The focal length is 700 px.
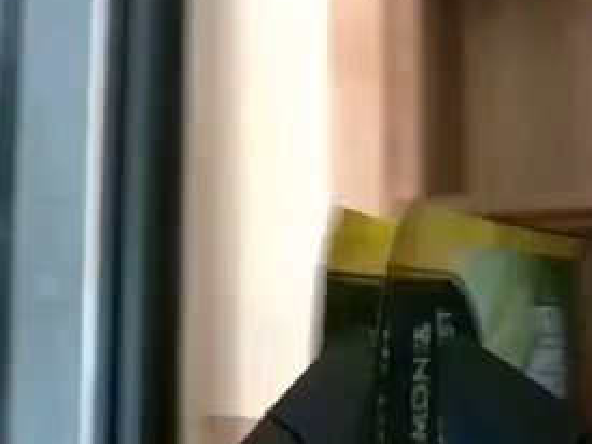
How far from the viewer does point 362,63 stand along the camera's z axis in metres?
0.208

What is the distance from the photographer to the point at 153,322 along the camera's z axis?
8.71 inches

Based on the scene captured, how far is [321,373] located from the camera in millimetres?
89

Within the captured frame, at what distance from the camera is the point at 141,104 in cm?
22.9

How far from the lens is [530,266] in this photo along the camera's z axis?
14.4 cm

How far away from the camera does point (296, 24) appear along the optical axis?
0.727 ft

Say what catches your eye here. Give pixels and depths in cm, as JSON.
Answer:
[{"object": "yellow-green packet", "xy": [485, 313], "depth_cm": 12.5}]

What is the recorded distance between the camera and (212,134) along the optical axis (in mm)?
233

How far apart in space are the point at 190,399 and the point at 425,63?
126mm

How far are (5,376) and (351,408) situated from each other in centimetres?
157.8

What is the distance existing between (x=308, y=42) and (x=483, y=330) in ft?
0.409

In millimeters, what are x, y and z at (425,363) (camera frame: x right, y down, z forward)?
(20, 22, 107)

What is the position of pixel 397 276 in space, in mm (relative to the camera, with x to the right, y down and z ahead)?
(16, 9, 109)

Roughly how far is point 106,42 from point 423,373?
0.567ft

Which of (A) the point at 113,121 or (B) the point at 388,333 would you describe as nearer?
(B) the point at 388,333

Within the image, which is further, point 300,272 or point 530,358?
point 300,272

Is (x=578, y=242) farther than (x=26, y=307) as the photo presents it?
No

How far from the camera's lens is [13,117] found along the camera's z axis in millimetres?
1583
